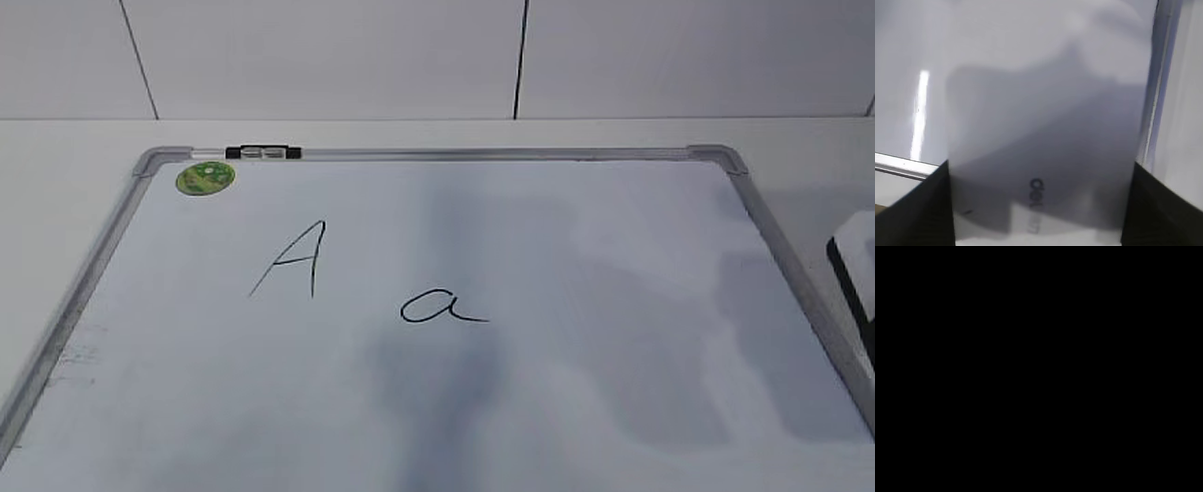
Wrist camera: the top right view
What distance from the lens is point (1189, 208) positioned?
0.082 m

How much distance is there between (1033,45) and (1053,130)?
0.087 ft

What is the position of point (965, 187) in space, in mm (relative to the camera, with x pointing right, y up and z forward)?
(-25, -22, 100)

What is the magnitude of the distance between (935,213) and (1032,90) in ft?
0.150

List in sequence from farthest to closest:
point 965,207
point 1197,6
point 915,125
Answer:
point 915,125, point 1197,6, point 965,207

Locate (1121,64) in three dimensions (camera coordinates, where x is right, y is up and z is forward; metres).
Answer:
(0.024, 0.017, 0.085)

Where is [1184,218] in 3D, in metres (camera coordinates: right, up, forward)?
(0.037, -0.024, 0.076)

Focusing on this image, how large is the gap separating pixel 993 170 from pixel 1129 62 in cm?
5.4

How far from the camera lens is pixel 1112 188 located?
0.324ft

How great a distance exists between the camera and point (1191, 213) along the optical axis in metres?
0.079

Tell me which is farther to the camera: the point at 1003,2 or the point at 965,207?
the point at 965,207

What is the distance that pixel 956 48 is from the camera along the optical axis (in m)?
0.084

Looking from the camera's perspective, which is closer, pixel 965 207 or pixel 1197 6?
pixel 965 207

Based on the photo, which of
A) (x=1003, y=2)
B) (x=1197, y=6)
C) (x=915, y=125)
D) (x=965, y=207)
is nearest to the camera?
(x=1003, y=2)

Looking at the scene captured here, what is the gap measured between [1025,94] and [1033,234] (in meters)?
0.050

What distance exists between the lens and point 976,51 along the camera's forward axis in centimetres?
8.4

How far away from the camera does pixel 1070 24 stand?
82mm

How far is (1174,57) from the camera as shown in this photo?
0.248 meters

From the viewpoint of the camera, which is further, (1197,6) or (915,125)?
(915,125)

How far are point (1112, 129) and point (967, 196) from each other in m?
0.053

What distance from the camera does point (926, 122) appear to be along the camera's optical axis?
308mm

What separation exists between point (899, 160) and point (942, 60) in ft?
0.380

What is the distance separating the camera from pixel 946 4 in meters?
0.287
